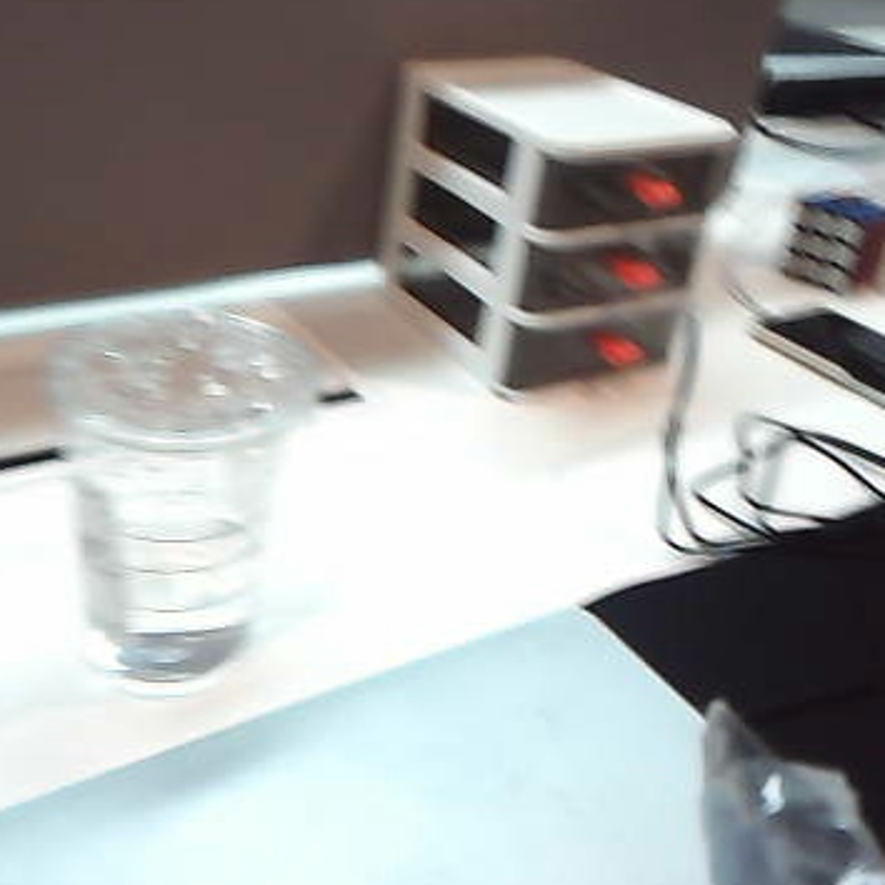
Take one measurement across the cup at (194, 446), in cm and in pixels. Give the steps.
Physical size ~ 13.1 cm
Endpoints: (174, 310), (226, 659)
Size in pixels = sqrt((226 - 174)**2 + (659 - 310)**2) = 353 px
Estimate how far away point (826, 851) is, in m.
0.08
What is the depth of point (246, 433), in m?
0.37
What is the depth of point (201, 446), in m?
0.36
